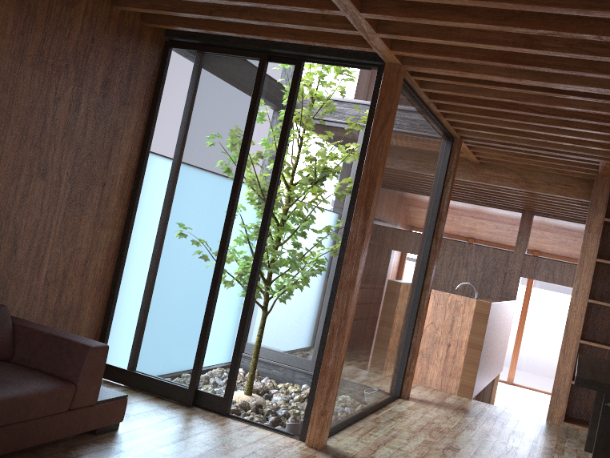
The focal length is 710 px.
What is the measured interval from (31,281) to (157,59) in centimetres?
165

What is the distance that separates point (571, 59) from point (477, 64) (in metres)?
0.58

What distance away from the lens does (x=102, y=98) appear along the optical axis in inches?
171

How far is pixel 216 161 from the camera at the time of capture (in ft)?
15.0

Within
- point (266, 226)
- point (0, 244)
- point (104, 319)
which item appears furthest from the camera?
point (104, 319)

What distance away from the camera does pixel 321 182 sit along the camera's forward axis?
5.34 metres

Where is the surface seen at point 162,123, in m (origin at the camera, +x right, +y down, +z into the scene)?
(-0.94, -0.70, 4.75)

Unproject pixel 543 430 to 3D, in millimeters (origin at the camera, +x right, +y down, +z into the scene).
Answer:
(2012, 1702, 5904)

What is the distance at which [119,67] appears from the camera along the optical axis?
14.5 ft

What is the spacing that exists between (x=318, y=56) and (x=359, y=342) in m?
1.88

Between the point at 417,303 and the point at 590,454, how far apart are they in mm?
1782

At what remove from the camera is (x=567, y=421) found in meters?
6.38

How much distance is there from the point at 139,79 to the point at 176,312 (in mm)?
1513

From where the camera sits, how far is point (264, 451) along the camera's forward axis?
12.8 feet

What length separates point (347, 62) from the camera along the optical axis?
4.32 metres

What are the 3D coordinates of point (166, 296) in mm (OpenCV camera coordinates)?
(-884, 434, 4623)

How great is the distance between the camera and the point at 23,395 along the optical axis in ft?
10.1

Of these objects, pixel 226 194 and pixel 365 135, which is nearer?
pixel 365 135

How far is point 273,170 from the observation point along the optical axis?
445 cm

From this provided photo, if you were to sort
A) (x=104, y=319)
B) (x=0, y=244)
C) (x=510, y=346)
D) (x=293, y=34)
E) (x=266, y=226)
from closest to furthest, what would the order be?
(x=0, y=244) < (x=293, y=34) < (x=266, y=226) < (x=104, y=319) < (x=510, y=346)

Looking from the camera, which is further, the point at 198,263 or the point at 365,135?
the point at 198,263

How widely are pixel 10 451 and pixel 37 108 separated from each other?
179 centimetres

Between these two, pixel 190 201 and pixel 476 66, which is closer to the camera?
pixel 476 66
